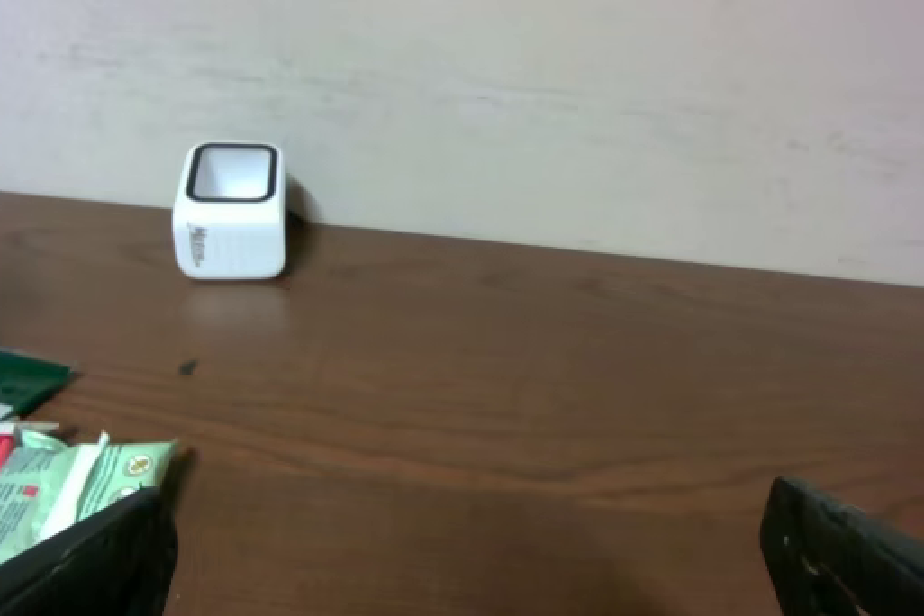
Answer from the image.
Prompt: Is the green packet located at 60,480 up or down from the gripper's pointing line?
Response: down

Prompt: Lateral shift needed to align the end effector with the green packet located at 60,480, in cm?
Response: 18.5 centimetres to the left

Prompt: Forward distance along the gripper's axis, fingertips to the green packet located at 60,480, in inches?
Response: 5.5 inches

